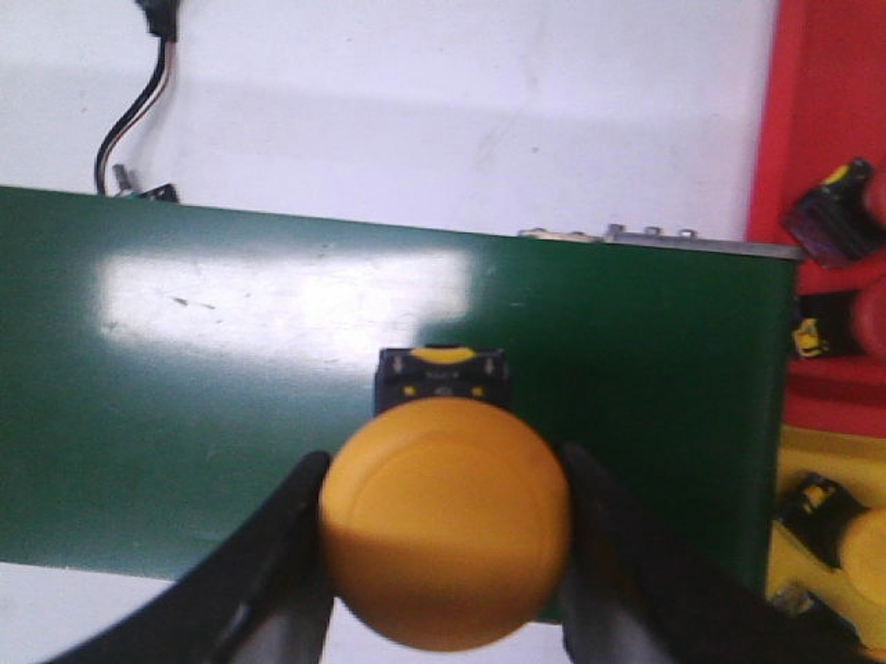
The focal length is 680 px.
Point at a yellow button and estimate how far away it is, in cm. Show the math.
Pixel: (443, 527)
Edge pixels: (321, 533), (569, 516)
Size in the image = sqrt((569 - 321)^2 + (533 - 516)^2) = 249 px
Real size ≈ 3.5 cm
Depth = focal length * real size / size in the image = 680 * 3.5 / 249 = 9.6 cm
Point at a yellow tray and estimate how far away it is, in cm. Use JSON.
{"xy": [839, 457], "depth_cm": 32.0}
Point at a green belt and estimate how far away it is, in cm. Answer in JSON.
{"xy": [209, 415], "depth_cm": 27.0}
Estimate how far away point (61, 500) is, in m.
0.270
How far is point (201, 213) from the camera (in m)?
0.272
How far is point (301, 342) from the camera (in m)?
0.270
